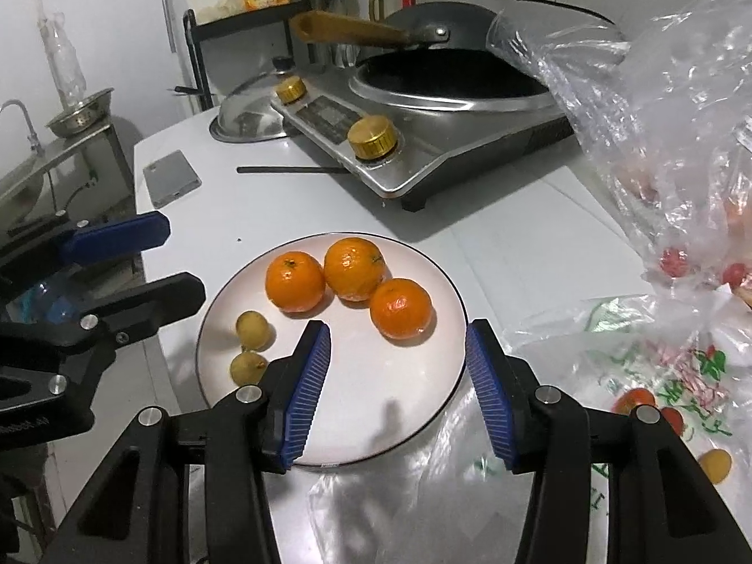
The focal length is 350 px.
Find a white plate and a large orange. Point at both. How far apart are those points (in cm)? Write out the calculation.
White plate: pixel (385, 390), depth ≈ 19.8 cm
Large orange: pixel (353, 262), depth ≈ 22.9 cm
Offset across the image ≈ 8.0 cm
Depth offset = 22.9 - 19.8 = 3.1 cm
Distance = √(offset across the image² + depth offset²) = √(8.0² + 3.1²) = 8.6 cm
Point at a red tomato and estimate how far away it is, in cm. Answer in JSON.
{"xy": [640, 395], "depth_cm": 15.6}
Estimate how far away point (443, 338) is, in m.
0.212
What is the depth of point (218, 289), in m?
0.276
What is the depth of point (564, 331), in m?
0.196
